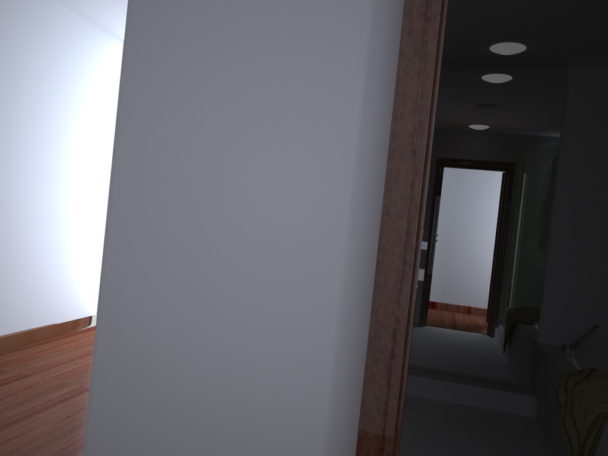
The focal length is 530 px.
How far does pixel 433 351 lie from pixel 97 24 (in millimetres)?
3587

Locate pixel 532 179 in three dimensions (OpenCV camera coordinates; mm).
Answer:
(1553, -329, 3582)

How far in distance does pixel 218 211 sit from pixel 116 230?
29 cm

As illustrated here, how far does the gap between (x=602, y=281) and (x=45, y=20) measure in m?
4.19

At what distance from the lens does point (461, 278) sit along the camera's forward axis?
3692mm

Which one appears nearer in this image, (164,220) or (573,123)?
(164,220)

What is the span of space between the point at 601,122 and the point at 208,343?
326cm

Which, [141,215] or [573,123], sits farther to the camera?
[573,123]

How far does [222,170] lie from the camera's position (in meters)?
1.32

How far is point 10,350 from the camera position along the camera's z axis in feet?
11.9

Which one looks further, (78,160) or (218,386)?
(78,160)

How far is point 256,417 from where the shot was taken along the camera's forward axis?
1294 millimetres

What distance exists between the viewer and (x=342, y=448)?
1.24 meters

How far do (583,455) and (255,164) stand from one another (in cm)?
198

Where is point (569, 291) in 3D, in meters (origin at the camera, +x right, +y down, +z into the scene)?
(1.78, 0.43, 3.54)

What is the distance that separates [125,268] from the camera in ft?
4.56

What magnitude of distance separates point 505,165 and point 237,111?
110 inches

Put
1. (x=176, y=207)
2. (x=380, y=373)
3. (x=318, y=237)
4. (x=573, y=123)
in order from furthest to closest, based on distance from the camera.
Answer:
(x=573, y=123) → (x=176, y=207) → (x=318, y=237) → (x=380, y=373)

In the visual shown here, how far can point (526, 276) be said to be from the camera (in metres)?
3.59

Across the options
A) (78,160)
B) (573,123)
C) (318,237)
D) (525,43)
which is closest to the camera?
(318,237)

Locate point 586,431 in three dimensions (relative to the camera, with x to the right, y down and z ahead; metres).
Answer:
(1.18, 0.85, 2.20)

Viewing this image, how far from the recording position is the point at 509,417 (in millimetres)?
3357

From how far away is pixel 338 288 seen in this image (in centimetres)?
125
